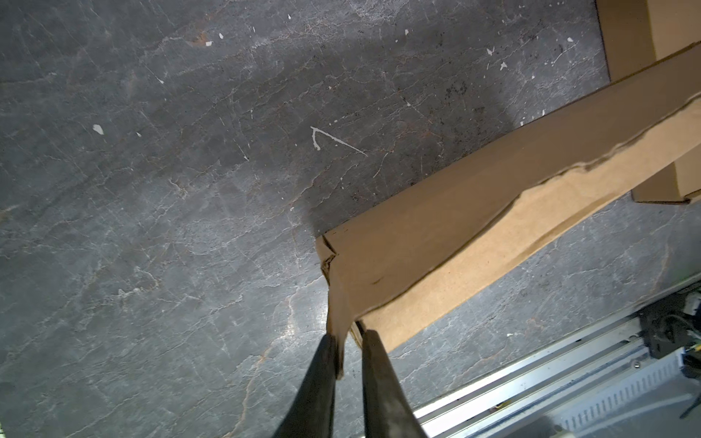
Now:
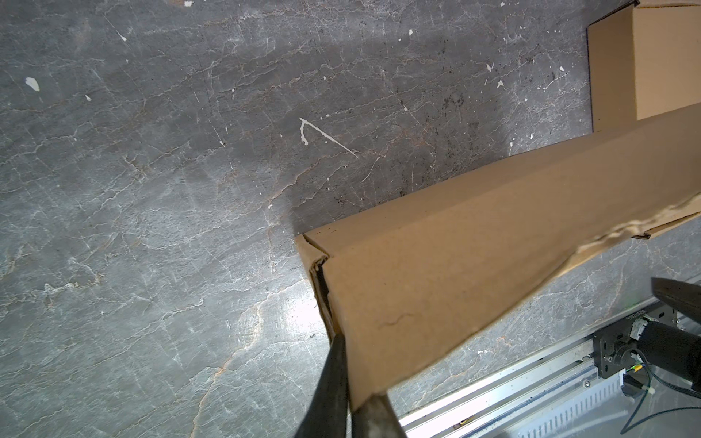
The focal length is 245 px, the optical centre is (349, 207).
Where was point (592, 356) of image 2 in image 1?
[640, 335]
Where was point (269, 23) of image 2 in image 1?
[277, 48]
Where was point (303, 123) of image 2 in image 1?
[315, 130]
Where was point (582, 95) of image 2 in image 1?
[596, 63]
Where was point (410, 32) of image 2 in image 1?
[406, 32]
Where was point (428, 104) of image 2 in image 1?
[431, 96]
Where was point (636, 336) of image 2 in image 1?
[691, 311]
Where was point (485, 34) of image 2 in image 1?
[482, 20]
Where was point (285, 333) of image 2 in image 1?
[315, 322]
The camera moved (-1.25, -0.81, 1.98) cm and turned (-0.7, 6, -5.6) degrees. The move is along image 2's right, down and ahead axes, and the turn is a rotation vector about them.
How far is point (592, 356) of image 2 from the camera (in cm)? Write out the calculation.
In image 1: (640, 335)
Lens distortion: small, but non-square pixels can throw off triangulation
Depth by eye ≈ 39.5 cm
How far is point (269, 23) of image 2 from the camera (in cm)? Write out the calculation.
In image 1: (277, 48)
Lens distortion: small, but non-square pixels can throw off triangulation
Depth by eye ≈ 23.1 cm
